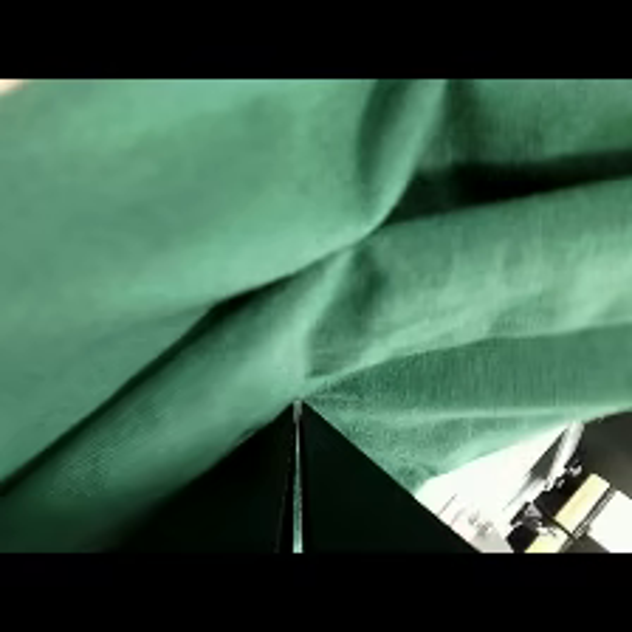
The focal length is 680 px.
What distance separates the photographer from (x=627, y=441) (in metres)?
0.492

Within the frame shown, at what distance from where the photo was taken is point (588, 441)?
20.66 inches

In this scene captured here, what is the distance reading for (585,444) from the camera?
531 millimetres

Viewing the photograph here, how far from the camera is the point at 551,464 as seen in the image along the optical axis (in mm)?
501
